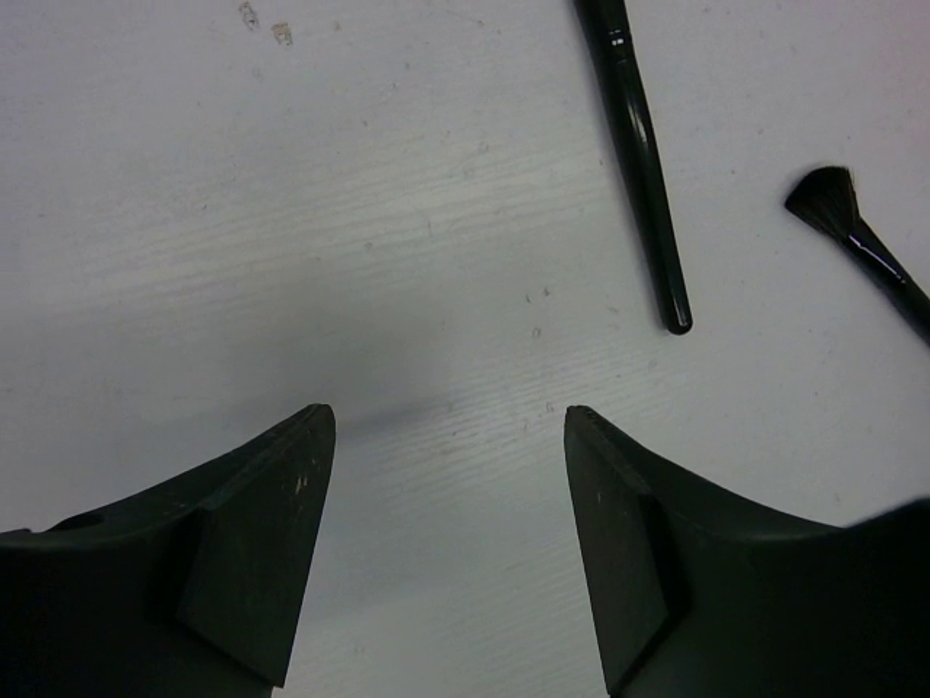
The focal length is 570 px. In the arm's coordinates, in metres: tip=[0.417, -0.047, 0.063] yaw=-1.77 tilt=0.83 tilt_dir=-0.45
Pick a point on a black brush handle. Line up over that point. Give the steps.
Black brush handle: at (615, 28)
Spot straight below the gripper: (409, 386)
Error right in the image: about 0.074 m
Error up in the image: about 0.129 m
Image right, in the arm's axes = (cos(yaw), sin(yaw)) = (cos(-1.77), sin(-1.77)) = (-0.198, -0.980)
Image up, in the arm's axes = (-sin(yaw), cos(yaw)) = (0.980, -0.198)
Move = error right * image right + error up * image up = 0.074 * (-0.198, -0.980) + 0.129 * (0.980, -0.198) = (0.112, -0.098) m
Target = tip + move = (0.417, -0.047) + (0.112, -0.098) = (0.529, -0.145) m
Length of the move = sqrt(0.112^2 + (-0.098)^2) = 0.149 m
Lined up before the move (within 0.02 m)? 0.149 >= 0.02, so no
